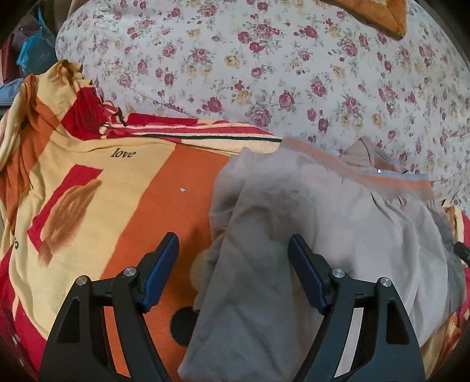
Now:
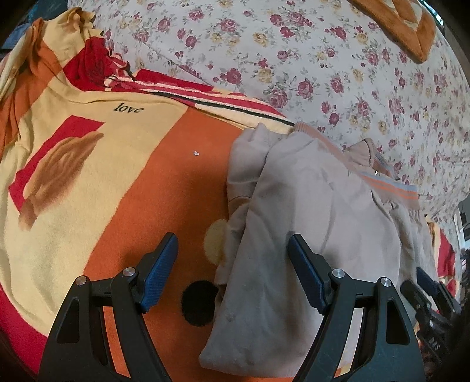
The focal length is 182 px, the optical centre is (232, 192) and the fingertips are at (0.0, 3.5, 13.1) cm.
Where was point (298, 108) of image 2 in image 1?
[284, 123]
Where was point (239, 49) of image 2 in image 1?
[214, 76]
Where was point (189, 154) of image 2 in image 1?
[177, 191]
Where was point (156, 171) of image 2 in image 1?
[148, 211]
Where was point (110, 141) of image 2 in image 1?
[109, 186]
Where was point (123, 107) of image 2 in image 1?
[118, 153]
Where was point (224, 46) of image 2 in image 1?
[200, 77]
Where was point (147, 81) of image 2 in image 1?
[137, 124]
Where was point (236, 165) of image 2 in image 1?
[218, 195]
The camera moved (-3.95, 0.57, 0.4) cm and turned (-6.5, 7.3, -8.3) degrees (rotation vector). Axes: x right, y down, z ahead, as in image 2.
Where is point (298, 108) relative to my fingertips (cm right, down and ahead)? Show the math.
In image 1: (284, 123)
Lens distortion: too large to triangulate
Depth by eye ≈ 24.8 cm
Right of the camera ≈ 10.3 cm
Down from the camera ≈ -13.1 cm
Offset = (right, down, depth) - fingertips = (10.3, -13.1, 24.8) - (0.0, 3.5, 13.1) = (10.3, -16.6, 11.7) cm
If I closed now, would that point be between the fingertips? no
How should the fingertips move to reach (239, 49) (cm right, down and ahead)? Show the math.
In image 1: (214, 76)
Lens distortion: too large to triangulate
Depth by eye ≈ 21.0 cm
Right of the camera ≈ 1.0 cm
Down from the camera ≈ -21.6 cm
Offset = (right, down, depth) - fingertips = (1.0, -21.6, 21.0) - (0.0, 3.5, 13.1) = (1.0, -25.1, 7.9) cm
If I closed now, would that point be between the fingertips? no
